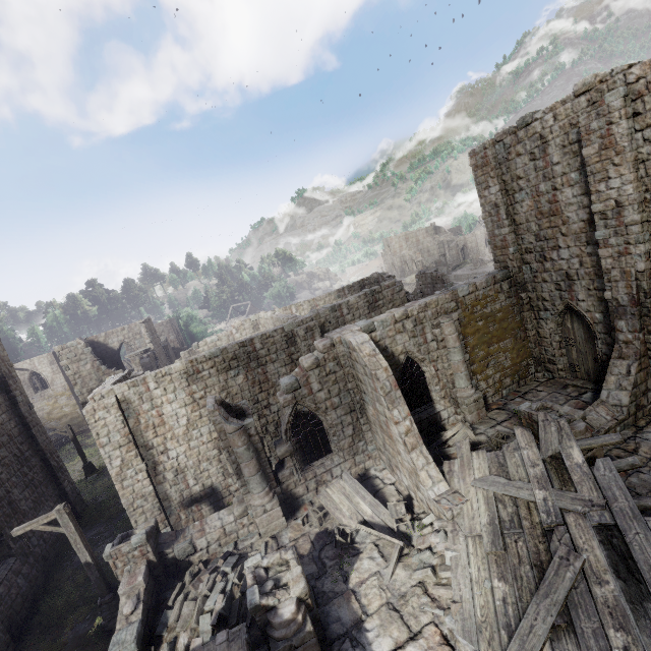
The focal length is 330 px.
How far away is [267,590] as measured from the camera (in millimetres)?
7949

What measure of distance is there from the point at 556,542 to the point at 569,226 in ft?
38.0

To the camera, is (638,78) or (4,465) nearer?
(638,78)

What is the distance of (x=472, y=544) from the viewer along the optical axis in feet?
28.9

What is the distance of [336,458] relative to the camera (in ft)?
45.4

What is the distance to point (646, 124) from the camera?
399 inches

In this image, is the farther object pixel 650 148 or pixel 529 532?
pixel 650 148

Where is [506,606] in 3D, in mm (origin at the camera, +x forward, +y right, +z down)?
(7434, 4123, 6423)

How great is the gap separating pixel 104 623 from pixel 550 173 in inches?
916

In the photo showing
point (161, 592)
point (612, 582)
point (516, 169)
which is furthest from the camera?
point (516, 169)

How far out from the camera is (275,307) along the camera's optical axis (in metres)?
45.8

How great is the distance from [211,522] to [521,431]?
11.7 m

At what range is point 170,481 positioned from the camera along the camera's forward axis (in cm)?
1509

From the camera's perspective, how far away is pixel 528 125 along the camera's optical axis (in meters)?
13.3

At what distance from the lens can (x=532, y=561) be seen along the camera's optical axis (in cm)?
778

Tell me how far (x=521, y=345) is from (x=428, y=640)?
43.7 ft

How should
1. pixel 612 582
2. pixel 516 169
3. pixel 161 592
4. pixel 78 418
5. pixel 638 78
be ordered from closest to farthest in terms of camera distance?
1. pixel 612 582
2. pixel 638 78
3. pixel 161 592
4. pixel 516 169
5. pixel 78 418

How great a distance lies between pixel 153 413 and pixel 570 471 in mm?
15565

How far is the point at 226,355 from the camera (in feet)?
51.5

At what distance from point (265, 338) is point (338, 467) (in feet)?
22.6

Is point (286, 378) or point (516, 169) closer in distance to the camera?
point (286, 378)

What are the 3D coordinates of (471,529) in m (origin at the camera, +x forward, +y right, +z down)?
(9.06, 4.06, 5.68)

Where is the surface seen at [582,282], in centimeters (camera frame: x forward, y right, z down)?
(1356, 1070, -180)
